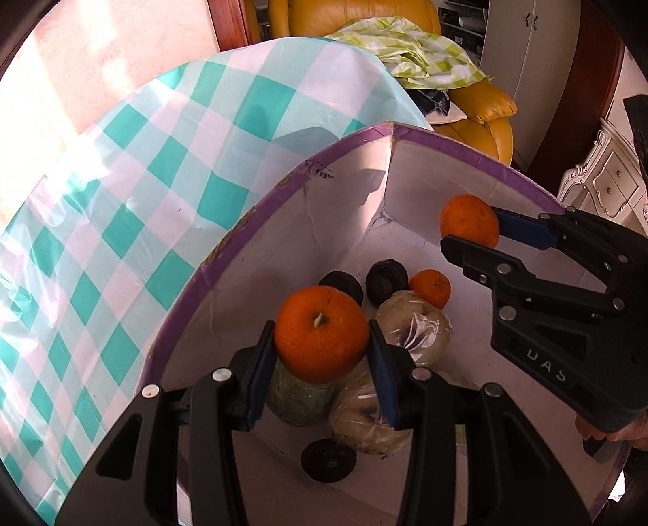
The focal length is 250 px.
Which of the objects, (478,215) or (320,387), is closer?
(478,215)

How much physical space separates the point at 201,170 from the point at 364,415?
28.3 cm

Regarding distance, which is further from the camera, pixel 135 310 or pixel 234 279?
pixel 135 310

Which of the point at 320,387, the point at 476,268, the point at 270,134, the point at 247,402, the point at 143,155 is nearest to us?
the point at 247,402

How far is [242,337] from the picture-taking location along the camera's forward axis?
6.03 inches

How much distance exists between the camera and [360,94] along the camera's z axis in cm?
17.2

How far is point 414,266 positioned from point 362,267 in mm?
50

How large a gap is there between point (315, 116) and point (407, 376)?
20.6 cm

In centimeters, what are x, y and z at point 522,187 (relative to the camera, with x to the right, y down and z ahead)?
(14.3, -5.7, 13.0)

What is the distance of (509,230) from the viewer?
126 millimetres

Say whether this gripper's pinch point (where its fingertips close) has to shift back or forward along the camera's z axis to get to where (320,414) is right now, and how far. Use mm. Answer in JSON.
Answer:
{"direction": "forward", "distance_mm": 21}

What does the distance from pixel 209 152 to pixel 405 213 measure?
0.21 metres

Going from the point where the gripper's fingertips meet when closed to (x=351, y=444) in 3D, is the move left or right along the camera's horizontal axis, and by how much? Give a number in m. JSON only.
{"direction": "right", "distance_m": 0.019}

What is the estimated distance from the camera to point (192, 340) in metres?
0.11

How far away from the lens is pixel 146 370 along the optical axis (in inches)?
3.24

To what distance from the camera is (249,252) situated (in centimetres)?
12.9

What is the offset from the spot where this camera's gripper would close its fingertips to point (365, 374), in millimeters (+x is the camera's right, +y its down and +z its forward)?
(29, 40, 28)

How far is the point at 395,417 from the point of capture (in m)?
0.06

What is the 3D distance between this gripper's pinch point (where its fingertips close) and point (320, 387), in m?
0.05

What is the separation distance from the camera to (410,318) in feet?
0.54

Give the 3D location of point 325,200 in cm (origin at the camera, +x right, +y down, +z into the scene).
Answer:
(0.2, -4.5, 16.8)

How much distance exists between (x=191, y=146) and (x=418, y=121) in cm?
24.8

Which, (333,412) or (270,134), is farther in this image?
(270,134)

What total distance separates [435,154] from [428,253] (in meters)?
0.10

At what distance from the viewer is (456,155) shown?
148 millimetres

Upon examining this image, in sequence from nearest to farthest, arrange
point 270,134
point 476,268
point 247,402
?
point 247,402, point 476,268, point 270,134

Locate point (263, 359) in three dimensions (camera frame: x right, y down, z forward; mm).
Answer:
(-22, 35, 88)
